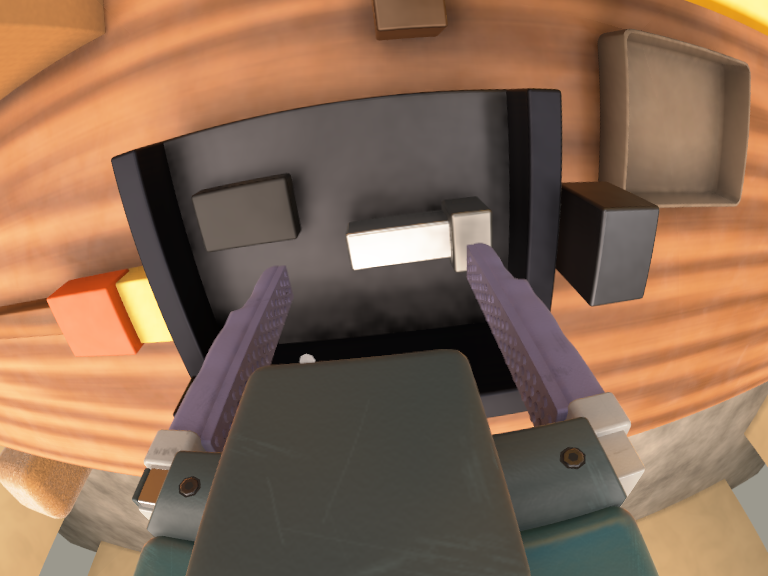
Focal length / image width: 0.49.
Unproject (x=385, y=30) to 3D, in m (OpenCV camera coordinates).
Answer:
(0.001, -0.134, 0.164)

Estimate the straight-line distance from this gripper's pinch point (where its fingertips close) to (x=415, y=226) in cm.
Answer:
3.3

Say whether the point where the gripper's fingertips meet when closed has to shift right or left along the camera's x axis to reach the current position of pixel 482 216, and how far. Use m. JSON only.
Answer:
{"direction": "right", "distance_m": 0.050}

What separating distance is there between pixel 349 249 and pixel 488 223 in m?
0.07

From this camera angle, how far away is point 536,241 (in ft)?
0.58

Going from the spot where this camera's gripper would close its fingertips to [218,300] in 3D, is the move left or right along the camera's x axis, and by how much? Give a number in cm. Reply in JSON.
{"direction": "left", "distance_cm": 10.2}

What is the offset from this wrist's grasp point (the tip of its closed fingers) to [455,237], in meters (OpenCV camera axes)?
(0.038, -0.017, 0.010)

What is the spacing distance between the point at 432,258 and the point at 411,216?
0.03 m

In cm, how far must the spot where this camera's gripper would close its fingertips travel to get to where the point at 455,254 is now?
4.2

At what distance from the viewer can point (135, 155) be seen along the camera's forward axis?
0.15m

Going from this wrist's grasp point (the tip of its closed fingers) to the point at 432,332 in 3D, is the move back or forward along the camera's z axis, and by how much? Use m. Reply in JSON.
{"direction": "forward", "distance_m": 0.063}

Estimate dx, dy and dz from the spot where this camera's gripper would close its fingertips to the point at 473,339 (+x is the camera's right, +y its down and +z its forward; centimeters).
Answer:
(5.7, 3.8, 5.1)

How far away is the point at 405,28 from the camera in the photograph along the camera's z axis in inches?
6.45

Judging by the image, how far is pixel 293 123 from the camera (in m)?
0.18

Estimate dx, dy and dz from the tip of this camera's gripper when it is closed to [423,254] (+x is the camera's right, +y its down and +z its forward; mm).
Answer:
(23, -9, 22)

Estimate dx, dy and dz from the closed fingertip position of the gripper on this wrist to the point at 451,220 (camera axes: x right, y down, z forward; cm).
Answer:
(3.5, -2.5, 0.7)

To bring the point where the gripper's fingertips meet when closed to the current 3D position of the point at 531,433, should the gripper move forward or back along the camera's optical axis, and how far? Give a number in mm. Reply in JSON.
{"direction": "back", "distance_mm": 109}

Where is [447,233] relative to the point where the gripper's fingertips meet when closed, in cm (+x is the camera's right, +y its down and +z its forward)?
(3.5, -2.0, 1.6)

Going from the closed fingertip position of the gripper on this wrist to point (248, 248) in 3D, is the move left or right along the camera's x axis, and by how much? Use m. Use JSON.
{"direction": "left", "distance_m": 0.075}

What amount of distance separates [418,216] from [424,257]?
0.072ft
